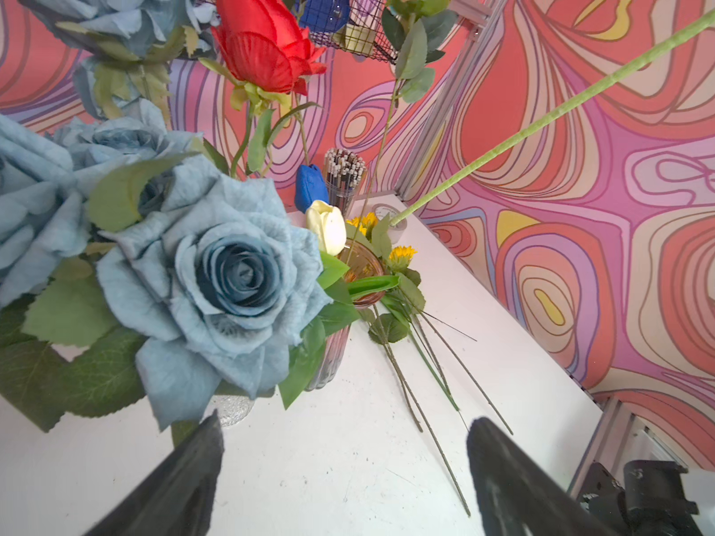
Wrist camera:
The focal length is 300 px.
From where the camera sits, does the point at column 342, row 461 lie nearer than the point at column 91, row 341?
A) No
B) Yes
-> A
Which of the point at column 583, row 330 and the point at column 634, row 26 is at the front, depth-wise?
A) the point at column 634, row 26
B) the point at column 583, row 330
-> A
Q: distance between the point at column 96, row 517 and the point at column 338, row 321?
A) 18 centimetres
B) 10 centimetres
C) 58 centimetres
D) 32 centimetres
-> D
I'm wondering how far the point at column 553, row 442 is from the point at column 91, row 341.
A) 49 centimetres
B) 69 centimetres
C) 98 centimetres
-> B
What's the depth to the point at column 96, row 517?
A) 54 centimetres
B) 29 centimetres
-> B
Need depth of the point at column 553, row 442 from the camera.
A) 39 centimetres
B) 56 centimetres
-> B
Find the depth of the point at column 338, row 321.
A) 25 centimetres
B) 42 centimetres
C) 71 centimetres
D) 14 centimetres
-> A
